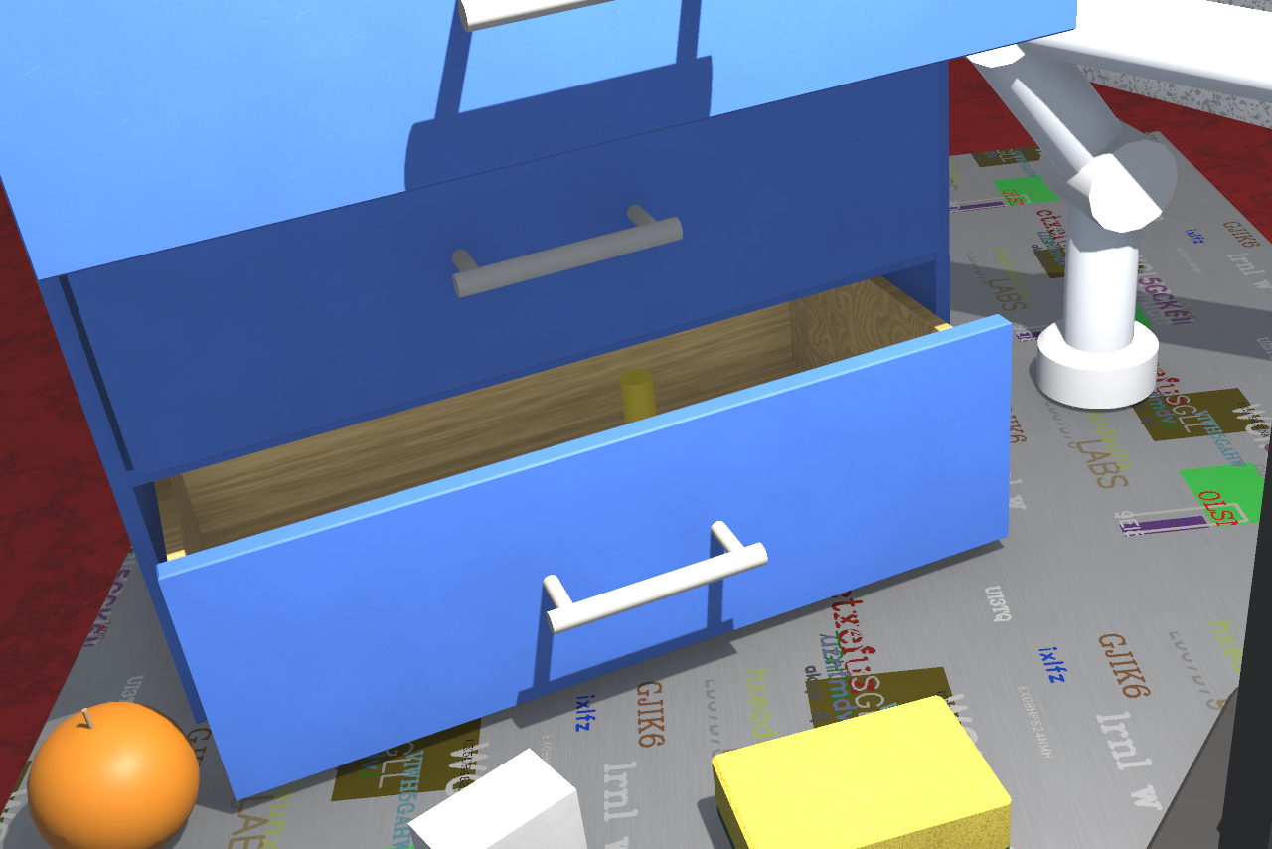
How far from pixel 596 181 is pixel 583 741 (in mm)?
267

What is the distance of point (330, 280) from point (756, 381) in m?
0.378

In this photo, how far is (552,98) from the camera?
0.530m

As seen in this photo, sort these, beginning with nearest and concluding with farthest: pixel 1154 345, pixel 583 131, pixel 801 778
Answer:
pixel 583 131 → pixel 801 778 → pixel 1154 345

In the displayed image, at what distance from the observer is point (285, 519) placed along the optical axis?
0.875 m

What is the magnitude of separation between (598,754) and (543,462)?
0.480 feet

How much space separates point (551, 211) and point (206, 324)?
0.537 ft

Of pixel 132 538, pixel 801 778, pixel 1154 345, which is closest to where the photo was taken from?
pixel 801 778

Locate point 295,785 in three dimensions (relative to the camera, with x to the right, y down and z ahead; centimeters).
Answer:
(-16.3, 17.4, 69.2)

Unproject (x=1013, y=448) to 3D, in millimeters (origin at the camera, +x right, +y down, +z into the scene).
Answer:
(228, 15, 870)

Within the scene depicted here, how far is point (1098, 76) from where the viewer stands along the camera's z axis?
349.8 cm

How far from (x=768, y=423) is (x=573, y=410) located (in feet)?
0.866

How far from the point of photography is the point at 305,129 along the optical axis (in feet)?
1.650

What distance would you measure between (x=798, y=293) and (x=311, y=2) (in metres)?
0.342

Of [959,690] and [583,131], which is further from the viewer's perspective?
[959,690]

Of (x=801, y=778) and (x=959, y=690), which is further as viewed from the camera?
(x=959, y=690)

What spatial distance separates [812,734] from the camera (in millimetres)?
632

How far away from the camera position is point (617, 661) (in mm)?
718

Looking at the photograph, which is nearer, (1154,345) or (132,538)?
(132,538)

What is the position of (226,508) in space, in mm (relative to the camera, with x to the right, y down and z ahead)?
(-248, 51, 871)

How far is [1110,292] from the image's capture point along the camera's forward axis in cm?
86.5

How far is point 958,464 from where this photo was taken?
0.742 metres

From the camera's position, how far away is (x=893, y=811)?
58.8 cm
